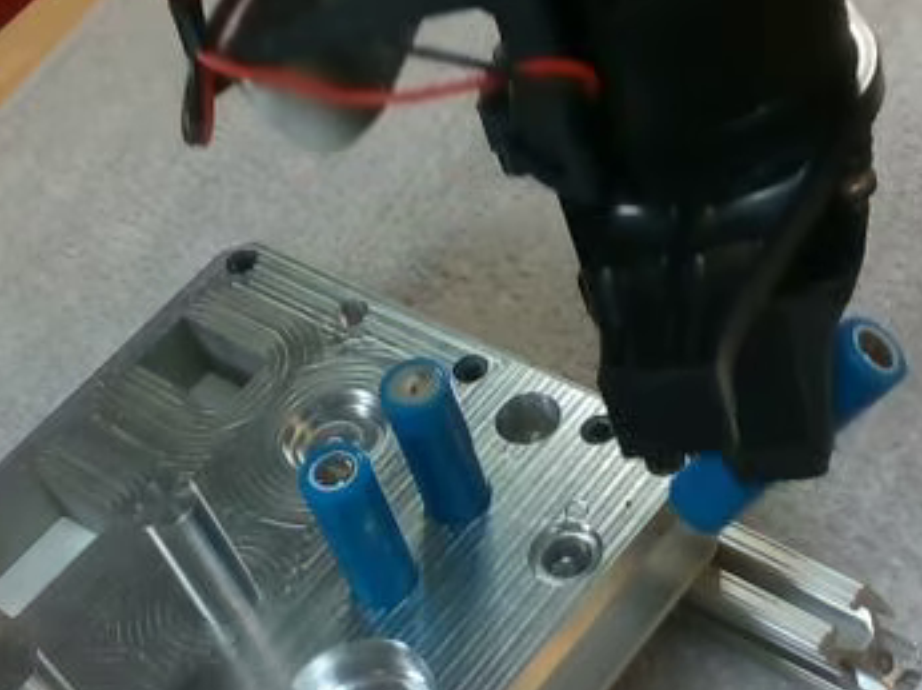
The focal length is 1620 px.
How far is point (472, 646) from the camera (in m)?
0.406
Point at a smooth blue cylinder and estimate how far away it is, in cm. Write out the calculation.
Pixel: (345, 496)
Edges: (326, 541), (390, 509)
Span in pixels = sqrt((390 - 326)**2 + (541 - 509)**2) = 72 px
True span ~ 1.8 cm
Distance = focal length * true span / span in pixels = 1620 * 1.8 / 72 = 40.5 cm
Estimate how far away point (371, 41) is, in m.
0.292
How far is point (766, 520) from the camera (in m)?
0.479
